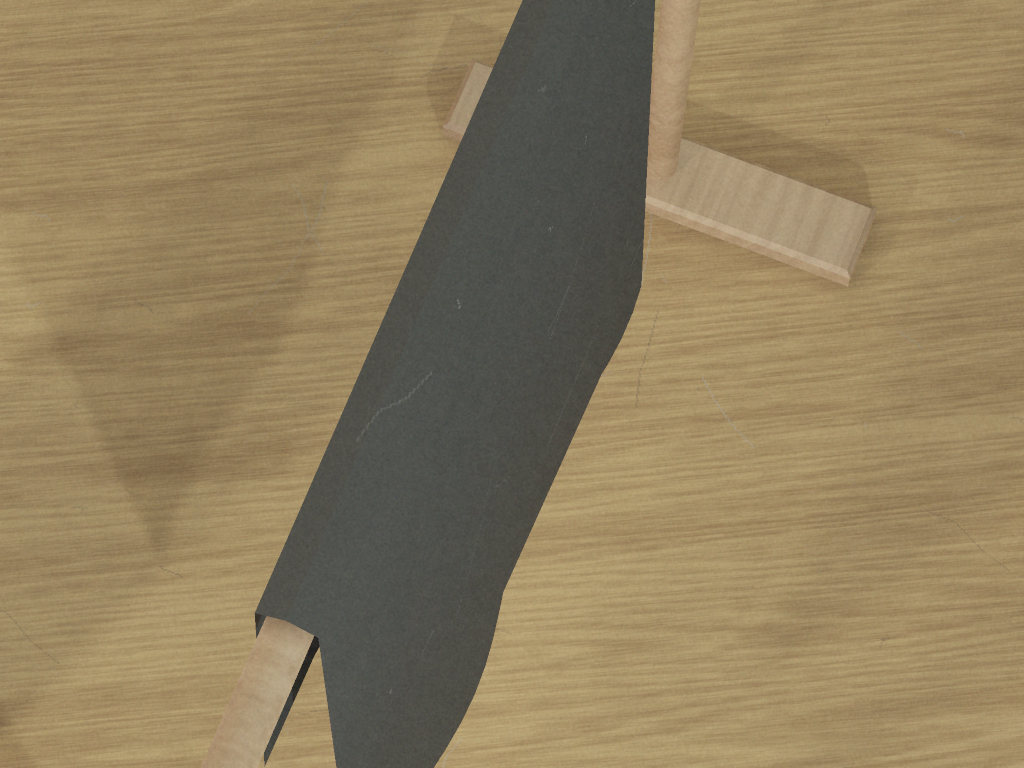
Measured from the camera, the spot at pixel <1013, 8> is 149 cm away.
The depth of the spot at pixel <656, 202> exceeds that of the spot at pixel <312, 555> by 47 cm.
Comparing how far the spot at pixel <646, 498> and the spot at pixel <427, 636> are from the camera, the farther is the spot at pixel <646, 498>.
